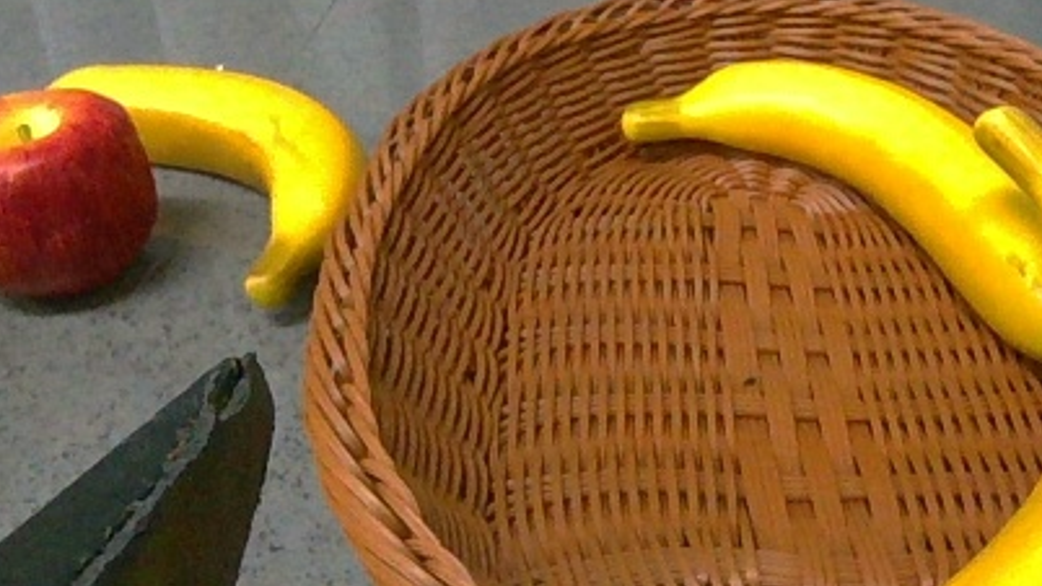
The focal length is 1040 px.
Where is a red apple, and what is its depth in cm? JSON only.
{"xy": [42, 182], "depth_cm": 33.3}
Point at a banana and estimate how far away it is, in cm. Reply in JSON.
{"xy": [250, 130], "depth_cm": 39.5}
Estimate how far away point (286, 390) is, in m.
0.32
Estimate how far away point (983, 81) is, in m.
0.39
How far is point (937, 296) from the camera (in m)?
0.34
